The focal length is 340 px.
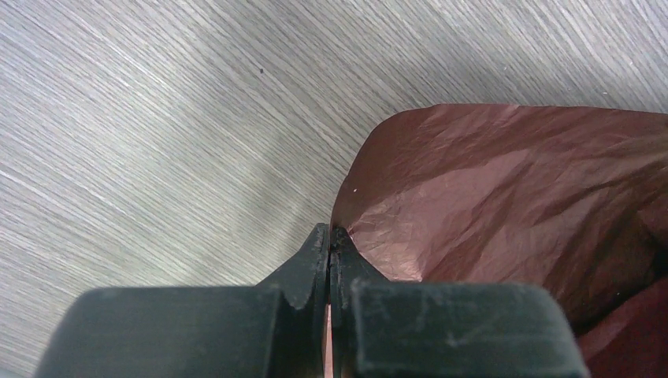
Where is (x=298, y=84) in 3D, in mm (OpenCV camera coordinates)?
(-18, -57, 181)

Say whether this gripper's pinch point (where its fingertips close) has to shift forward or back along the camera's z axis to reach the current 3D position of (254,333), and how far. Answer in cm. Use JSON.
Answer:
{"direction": "back", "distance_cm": 11.7}

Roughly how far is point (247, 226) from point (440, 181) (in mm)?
120

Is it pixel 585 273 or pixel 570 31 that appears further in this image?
pixel 585 273

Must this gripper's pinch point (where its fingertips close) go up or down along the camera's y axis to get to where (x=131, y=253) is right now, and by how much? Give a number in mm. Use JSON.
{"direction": "down", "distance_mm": 21}

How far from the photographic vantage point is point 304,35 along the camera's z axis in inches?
6.80

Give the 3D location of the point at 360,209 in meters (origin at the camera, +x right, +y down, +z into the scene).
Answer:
(0.016, 0.011, 0.203)

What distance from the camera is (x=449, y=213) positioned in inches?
8.28

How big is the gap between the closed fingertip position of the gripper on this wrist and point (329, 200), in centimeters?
5.9

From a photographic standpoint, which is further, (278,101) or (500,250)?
(500,250)

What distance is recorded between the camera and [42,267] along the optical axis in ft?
0.679

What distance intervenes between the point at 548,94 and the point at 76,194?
0.277m

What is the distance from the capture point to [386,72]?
7.20 inches

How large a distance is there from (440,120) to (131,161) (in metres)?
0.175

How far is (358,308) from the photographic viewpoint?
33mm

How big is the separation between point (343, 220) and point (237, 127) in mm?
80

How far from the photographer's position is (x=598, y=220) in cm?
22.5

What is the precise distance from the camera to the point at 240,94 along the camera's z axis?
7.10 inches

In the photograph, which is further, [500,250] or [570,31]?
[500,250]

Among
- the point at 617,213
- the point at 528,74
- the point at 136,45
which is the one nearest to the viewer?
the point at 136,45

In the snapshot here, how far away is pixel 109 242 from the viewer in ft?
0.671

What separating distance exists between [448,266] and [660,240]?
14.4 centimetres

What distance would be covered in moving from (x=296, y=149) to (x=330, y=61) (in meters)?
0.051

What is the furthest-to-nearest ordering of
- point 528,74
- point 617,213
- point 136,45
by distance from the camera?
point 617,213
point 528,74
point 136,45

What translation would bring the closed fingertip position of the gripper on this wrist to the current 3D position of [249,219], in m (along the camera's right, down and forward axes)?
(-0.049, -0.001, 0.058)

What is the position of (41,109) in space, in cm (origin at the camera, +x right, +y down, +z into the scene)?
(-15.1, -4.3, 17.4)

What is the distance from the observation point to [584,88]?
0.195 meters
